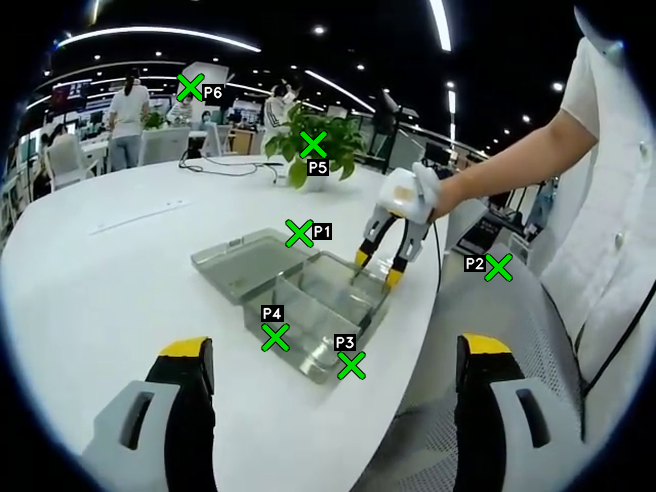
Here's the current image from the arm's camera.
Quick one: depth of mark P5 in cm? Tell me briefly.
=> Mark P5 has a depth from the camera of 64.7 cm.
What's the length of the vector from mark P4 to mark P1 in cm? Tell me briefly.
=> Measured point to point, mark P4 and mark P1 are 30.0 cm apart.
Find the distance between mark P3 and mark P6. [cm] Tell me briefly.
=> The distance of mark P3 from mark P6 is about 537.1 cm.
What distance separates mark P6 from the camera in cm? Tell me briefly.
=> Looking through the camera, mark P6 is about 291.0 cm away.
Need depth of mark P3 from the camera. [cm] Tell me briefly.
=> The distance from the camera to mark P3 is 21.7 cm.
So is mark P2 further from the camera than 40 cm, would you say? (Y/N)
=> N
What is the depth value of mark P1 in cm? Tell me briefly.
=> From the viewpoint of this photo, mark P1 is 46.6 cm away.
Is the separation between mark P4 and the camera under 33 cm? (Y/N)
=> Y
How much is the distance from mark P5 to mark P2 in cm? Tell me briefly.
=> The estimated distance from mark P2 to mark P5 is 61.8 cm.
